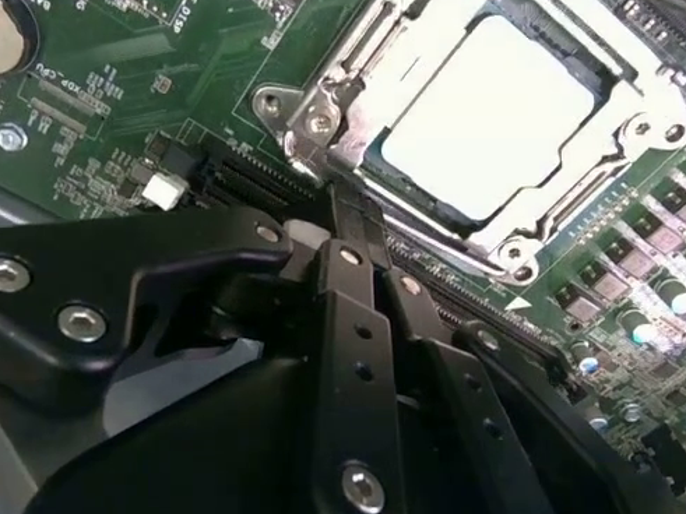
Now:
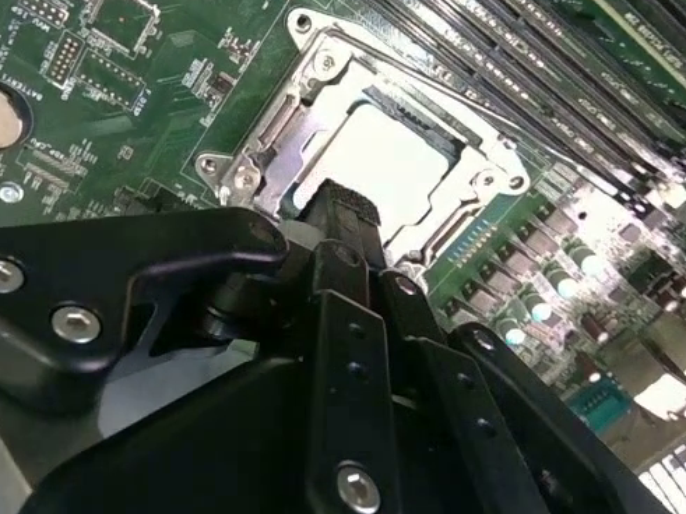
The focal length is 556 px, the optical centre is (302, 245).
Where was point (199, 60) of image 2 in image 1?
out of view
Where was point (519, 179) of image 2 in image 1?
[677, 128]
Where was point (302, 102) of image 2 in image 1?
[404, 14]
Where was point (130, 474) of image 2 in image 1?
on the gripper
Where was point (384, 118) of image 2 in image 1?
[517, 36]
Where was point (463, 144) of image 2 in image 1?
[614, 77]
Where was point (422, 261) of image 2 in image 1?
[538, 236]
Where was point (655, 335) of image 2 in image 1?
out of view
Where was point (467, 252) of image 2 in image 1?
[595, 224]
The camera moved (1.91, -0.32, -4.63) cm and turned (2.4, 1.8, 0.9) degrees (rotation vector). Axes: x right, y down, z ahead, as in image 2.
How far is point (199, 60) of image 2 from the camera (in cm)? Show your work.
Match in image 1: out of view, so can't triangulate
Depth by eye ≈ 17.5 cm
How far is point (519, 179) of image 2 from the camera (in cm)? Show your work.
Match in image 1: (677, 128)
Lens distortion: small
Corrected for the turn = (677, 128) rotated by (-2.4, -1.8, -0.9) degrees = (648, 149)
Disparity in x = 648 - 519 = 129 px
Pixels from centre = 648 - 302 = 346 px
Depth = (focal length · move right - pixels from centre · move ahead) / disparity = (556 · 1.91 - 346 · (-4.63)) / 129 = (1061.96 - (-1601.98)) / 129 = 2663.94 / 129 = 20.7 cm
